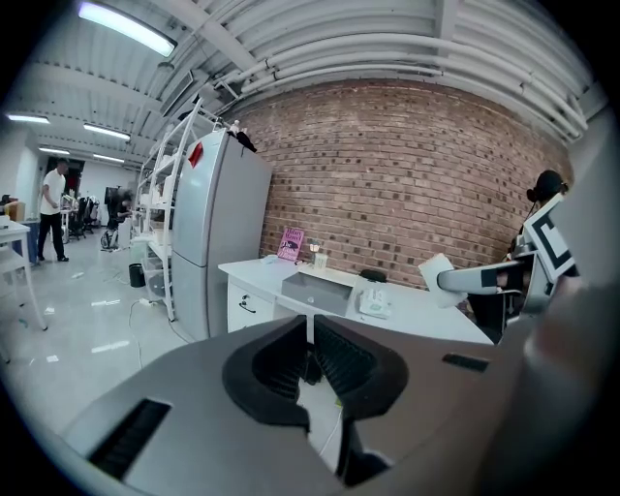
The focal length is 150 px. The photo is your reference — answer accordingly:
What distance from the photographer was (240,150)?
812mm

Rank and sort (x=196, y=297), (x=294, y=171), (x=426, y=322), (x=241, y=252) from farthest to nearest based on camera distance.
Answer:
(x=294, y=171) > (x=241, y=252) > (x=196, y=297) > (x=426, y=322)

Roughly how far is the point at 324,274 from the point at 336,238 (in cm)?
49.0

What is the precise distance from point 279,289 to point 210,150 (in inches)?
35.37

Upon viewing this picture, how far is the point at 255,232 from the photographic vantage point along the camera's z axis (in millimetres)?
1139

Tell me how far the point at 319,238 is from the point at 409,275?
687 mm

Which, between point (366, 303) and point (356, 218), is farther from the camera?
point (356, 218)

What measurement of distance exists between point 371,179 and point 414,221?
16.09 inches

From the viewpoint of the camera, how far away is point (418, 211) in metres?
0.825

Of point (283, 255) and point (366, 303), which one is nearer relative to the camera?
point (366, 303)

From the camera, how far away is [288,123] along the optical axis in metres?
1.183

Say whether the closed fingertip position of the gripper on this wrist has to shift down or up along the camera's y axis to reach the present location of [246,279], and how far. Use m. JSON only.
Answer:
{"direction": "down", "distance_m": 0.091}

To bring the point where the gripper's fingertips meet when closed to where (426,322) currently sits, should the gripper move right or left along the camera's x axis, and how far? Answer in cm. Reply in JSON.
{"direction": "right", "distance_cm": 43.3}

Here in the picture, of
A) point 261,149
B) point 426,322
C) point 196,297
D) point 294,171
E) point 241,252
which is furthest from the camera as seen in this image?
point 261,149

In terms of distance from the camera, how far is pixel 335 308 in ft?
1.454

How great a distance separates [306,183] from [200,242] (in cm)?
87.0

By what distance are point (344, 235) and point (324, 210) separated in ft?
0.799

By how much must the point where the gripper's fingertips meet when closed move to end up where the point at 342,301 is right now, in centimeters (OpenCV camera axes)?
(9.9, 12.6, 33.4)

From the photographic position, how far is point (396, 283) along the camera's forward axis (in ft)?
2.903

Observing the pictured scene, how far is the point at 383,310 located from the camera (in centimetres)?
42.4

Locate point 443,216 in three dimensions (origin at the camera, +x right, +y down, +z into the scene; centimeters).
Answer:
(88.9, -19.5, 75.8)

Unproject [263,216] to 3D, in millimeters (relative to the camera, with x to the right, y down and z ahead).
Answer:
(-386, -248, 1185)

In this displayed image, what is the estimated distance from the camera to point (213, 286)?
84.1 cm

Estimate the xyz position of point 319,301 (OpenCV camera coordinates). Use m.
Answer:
(0.033, 0.181, 0.454)

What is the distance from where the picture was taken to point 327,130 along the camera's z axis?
1.039 m

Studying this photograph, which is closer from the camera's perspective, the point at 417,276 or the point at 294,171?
the point at 417,276

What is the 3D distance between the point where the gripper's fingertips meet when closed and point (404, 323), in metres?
0.490
